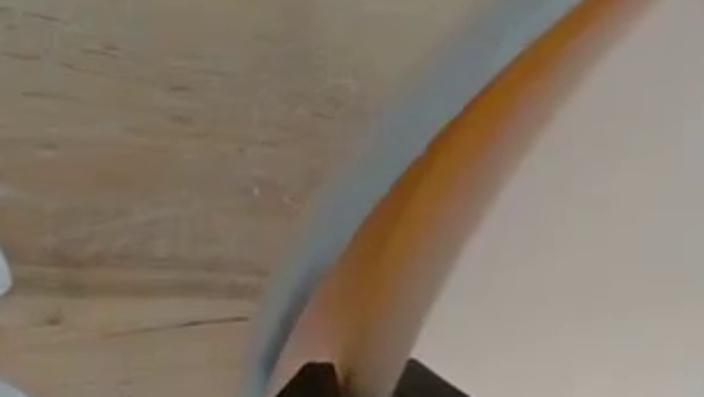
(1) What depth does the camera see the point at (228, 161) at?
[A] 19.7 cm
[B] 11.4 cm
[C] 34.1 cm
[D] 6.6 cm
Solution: A
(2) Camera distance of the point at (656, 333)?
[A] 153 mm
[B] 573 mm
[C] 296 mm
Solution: A
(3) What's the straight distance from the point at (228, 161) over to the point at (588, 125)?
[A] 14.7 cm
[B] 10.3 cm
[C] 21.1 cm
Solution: B
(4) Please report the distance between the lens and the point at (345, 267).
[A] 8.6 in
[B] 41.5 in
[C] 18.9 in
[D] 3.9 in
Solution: D
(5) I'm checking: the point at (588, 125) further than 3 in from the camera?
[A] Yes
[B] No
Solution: A
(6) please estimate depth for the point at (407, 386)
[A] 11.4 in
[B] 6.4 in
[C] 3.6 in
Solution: C
